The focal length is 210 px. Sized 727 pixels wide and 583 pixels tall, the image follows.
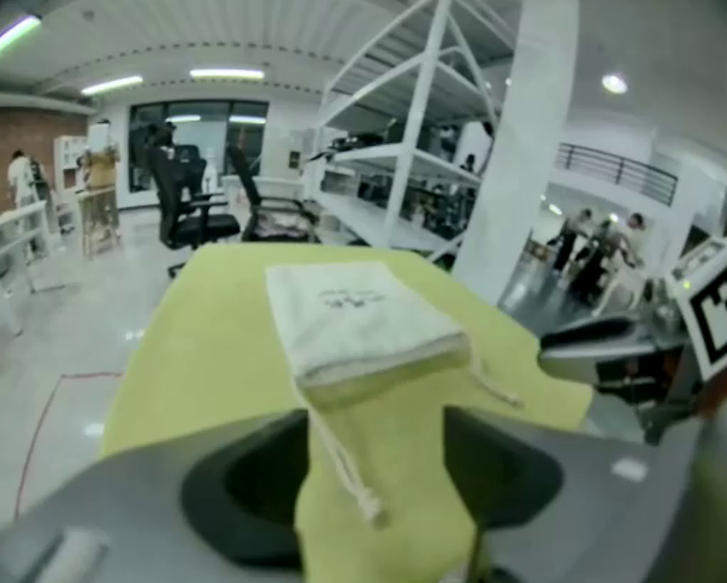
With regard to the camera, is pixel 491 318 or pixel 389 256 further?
pixel 389 256

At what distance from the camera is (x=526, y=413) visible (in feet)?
0.62

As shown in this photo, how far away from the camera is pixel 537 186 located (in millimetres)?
788

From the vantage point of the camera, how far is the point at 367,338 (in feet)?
0.78

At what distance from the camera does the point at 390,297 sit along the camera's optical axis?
0.36 m

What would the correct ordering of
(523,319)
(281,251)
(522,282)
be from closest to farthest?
(281,251)
(523,319)
(522,282)

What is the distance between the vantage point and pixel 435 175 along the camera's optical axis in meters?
1.22

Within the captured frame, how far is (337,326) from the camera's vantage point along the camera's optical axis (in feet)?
0.84

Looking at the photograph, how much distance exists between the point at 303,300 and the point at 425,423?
227 mm

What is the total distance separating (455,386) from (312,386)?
161 millimetres

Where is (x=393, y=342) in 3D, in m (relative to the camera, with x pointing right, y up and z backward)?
(0.034, -0.059, -0.237)

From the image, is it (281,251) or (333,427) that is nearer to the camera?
(333,427)

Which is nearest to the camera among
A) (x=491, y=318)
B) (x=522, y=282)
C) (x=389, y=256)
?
(x=491, y=318)

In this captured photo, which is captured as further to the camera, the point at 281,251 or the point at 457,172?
the point at 457,172

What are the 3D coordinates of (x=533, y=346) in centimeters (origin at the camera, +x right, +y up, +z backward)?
(31.1, -9.8, -31.5)

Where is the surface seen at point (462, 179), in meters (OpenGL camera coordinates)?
(0.526, 0.614, -1.018)

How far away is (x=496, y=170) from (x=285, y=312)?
1.09m

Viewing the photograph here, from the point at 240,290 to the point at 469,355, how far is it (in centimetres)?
36.3

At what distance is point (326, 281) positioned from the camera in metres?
0.38

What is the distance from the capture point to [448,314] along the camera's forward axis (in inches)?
14.52

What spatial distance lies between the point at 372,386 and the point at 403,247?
33.51 inches

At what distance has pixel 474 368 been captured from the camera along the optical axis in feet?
0.81

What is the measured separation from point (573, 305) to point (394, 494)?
3128 mm
